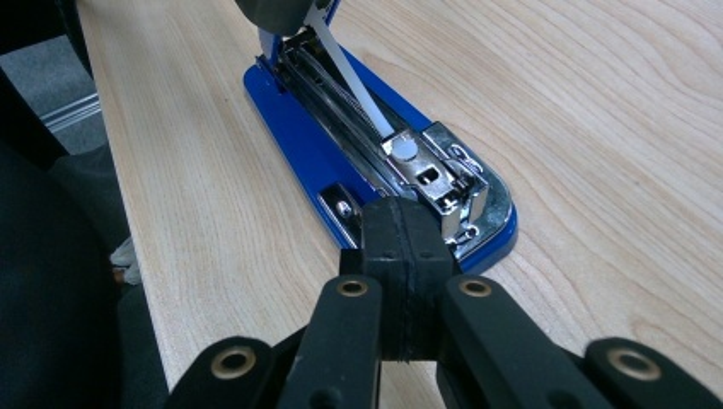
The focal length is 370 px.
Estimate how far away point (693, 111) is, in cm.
14.3
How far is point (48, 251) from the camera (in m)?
0.182
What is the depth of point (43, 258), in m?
0.177
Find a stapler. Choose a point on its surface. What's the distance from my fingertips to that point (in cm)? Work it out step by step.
Where the fingertips would meet: pixel (389, 232), depth ≈ 11.2 cm
Stapler: pixel (367, 152), depth ≈ 12.0 cm
Ahead = object depth − fingertip depth = 12.0 − 11.2 = 0.8 cm
Right of the fingertips ≈ -0.7 cm
Down from the fingertips ≈ -2.5 cm
Straight-line distance = √(ahead² + right² + down²) = √(0.8² + (-0.7)² + (-2.5)²) = 2.7 cm
